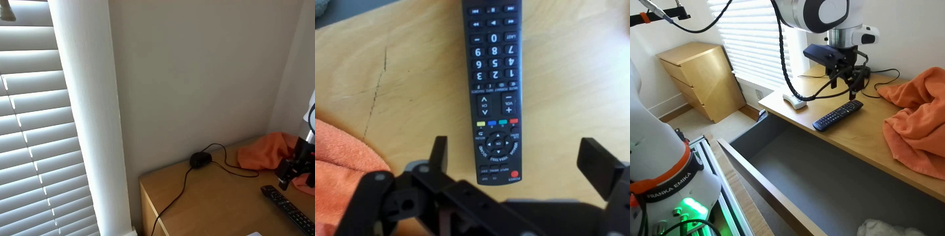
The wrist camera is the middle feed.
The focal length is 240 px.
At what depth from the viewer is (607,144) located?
0.931 feet

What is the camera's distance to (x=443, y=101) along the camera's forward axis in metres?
0.26

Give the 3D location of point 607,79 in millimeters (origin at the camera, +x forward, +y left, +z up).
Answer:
(256, -139, 40)

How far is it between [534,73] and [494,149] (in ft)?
0.29

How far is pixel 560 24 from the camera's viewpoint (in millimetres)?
235

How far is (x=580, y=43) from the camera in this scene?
0.794 feet

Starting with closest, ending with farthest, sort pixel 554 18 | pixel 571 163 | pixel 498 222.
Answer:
pixel 498 222 < pixel 554 18 < pixel 571 163

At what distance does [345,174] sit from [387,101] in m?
0.09

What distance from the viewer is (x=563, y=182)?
301 millimetres

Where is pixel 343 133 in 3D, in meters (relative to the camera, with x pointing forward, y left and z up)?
(0.255, 0.137, -0.017)

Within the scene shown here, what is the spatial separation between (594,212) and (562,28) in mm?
193

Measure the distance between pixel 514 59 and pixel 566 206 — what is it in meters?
0.15

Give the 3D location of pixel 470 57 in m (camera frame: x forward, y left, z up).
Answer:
(0.215, 0.002, 0.054)

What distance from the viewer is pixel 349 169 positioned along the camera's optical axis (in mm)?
258

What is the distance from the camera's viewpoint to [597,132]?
0.28 m

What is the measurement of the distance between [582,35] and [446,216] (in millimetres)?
220

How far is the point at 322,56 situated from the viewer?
0.23 meters

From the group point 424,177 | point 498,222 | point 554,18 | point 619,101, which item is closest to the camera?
point 498,222

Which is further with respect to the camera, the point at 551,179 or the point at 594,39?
the point at 551,179

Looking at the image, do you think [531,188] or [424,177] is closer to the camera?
[424,177]

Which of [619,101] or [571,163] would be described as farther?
[571,163]

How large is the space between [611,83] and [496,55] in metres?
0.13

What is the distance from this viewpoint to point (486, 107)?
22.9 centimetres
